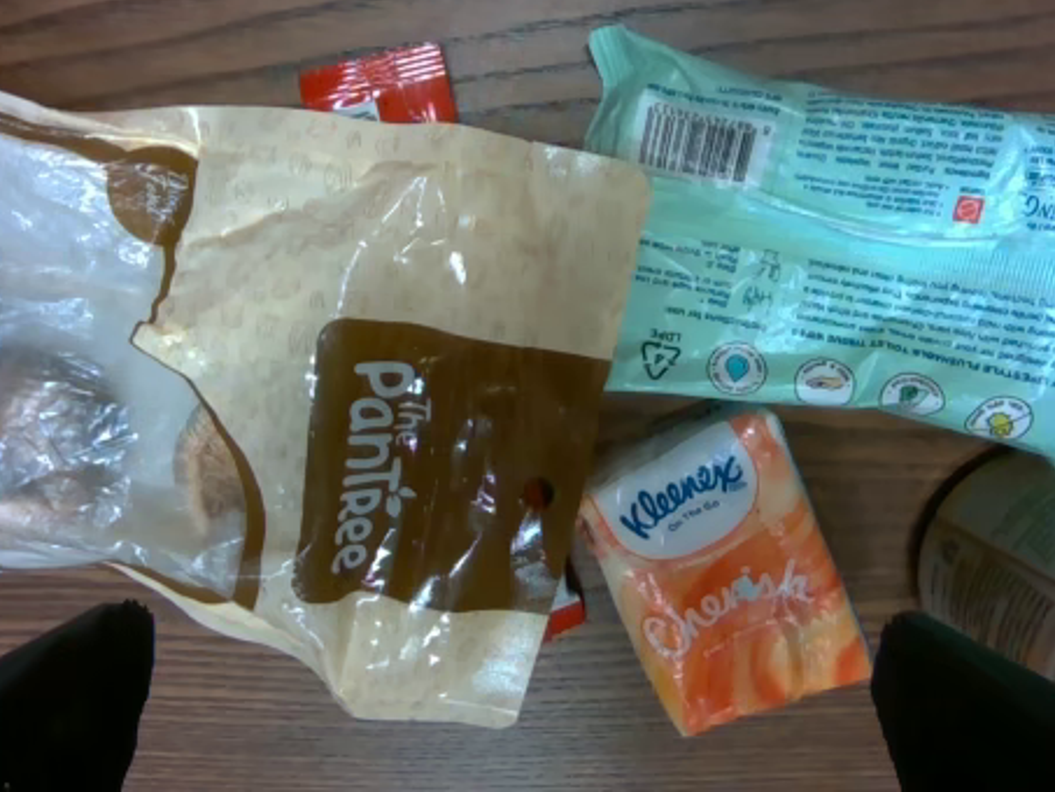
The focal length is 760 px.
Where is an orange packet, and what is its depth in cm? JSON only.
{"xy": [697, 513], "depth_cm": 17.4}
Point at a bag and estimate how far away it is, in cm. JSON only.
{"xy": [900, 245], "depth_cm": 16.2}
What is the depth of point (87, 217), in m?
0.174
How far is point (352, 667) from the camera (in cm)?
19.0
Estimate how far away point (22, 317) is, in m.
0.178
